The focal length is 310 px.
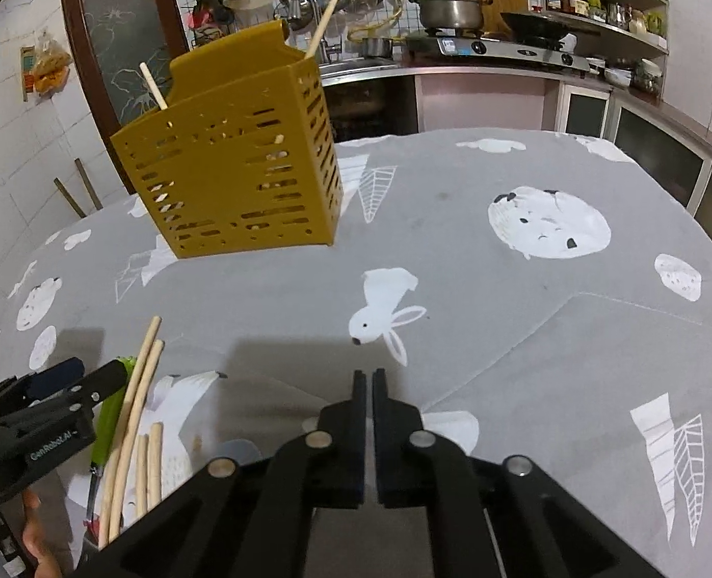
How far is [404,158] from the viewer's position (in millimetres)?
293

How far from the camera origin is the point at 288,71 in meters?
0.139

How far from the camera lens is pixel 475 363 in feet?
0.479

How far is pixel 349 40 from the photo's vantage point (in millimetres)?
1032

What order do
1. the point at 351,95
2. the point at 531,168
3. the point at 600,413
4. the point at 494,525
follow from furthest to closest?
the point at 351,95, the point at 531,168, the point at 600,413, the point at 494,525

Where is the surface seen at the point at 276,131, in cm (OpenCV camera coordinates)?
(-4.8, -9.4, 16.6)

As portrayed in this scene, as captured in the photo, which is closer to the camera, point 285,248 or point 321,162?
point 321,162

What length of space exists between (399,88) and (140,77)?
4.054ft

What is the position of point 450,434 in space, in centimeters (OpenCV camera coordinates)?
(4.2, 6.5, 12.5)

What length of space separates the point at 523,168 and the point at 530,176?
1.5 centimetres

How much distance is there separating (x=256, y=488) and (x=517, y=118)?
1.296m

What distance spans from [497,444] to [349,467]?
0.274 ft

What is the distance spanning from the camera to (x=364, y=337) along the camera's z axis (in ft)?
0.550

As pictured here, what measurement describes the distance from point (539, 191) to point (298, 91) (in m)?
0.215

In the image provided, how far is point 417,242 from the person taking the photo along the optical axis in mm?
211

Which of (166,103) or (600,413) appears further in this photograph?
(166,103)

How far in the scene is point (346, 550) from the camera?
9.6cm

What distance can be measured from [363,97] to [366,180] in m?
0.799

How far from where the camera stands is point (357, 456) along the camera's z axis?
2.86 inches

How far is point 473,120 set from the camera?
94.4 centimetres

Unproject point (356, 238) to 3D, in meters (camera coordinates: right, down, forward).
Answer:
(0.000, -0.036, 0.224)

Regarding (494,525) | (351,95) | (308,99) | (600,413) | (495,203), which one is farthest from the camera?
(351,95)
